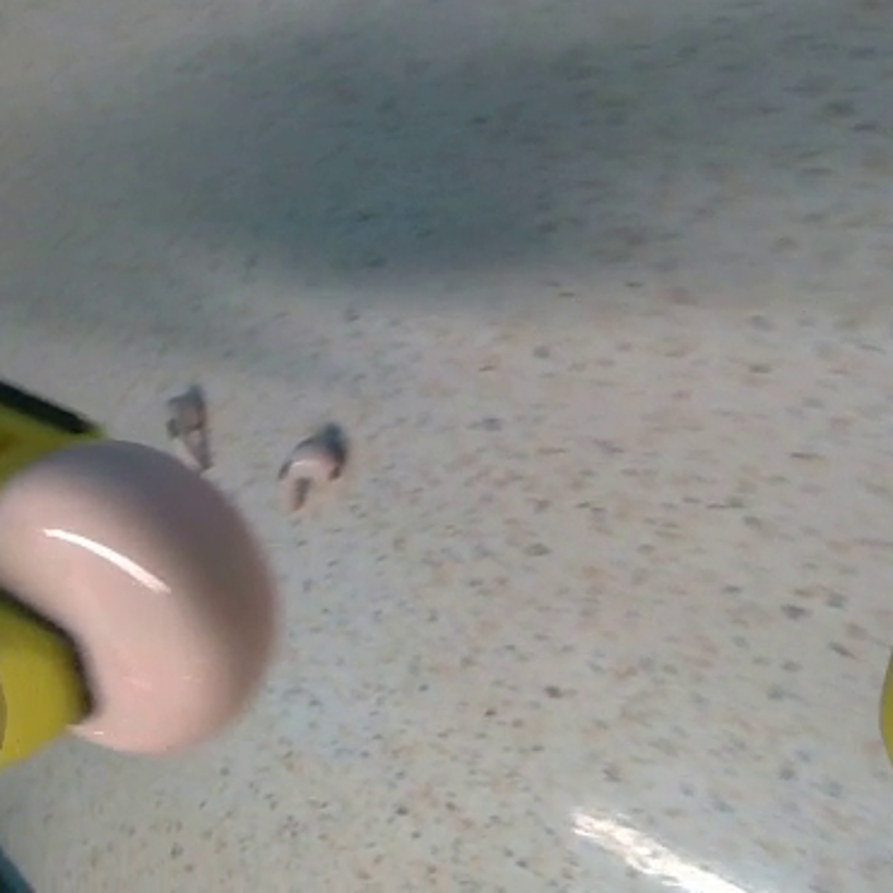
What width must the gripper clear to close on the small pale pink blob at column 109, row 537?
A. 0.018 metres
B. 0.029 metres
B

What length does the small pale pink blob at column 109, row 537 have?
A. 0.094 metres
B. 0.010 metres
C. 0.021 metres
D. 0.045 metres
D

